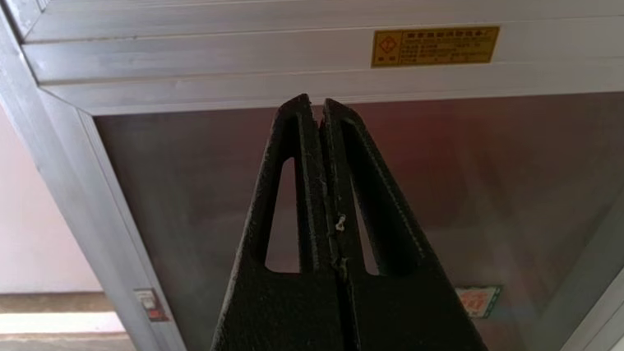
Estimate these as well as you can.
Which of the point at (226, 255) and the point at (232, 122) is the camera farther from?
point at (226, 255)
Which of the point at (196, 180) and the point at (562, 73) is the camera farther from?
point at (196, 180)
what depth is the point at (561, 46) at
[millimetres] Leave out the unit.
398
In this image, is the point at (157, 124) over 600 mm away from the camera? Answer yes or no.
no
From the camera, how far is the point at (567, 94) in millimetres? Leave out the unit.
436
What's the length of the vector from the point at (226, 255) to the point at (561, 46) in millimetres? Leave out the unit.
392
